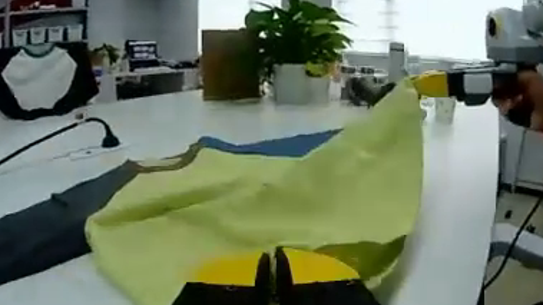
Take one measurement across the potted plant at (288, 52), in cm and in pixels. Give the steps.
Actual span ≈ 31.3 cm
Endpoints: (257, 62), (345, 35)
Span in the image = √((345 − 257)² + (62 − 35)²) = 92 px
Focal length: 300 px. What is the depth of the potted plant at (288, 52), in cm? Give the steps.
Distance from the camera = focal length × actual span ÷ span in the image = 300 × 31.3 ÷ 92 = 102.1 cm
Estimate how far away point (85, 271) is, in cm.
19.2
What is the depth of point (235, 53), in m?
1.060
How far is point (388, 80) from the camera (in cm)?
110.7
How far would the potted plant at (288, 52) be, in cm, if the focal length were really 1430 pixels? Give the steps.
Distance from the camera = focal length × actual span ÷ span in the image = 1430 × 31.3 ÷ 92 = 486.5 cm
